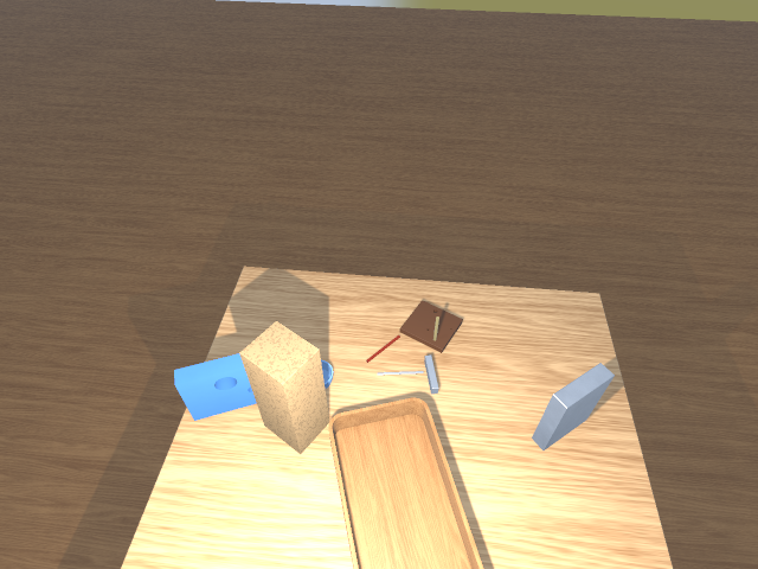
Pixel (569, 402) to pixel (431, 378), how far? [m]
0.240
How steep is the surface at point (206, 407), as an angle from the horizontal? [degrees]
90
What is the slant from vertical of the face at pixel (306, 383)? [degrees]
0
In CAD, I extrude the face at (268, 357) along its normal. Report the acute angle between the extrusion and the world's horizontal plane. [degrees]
90
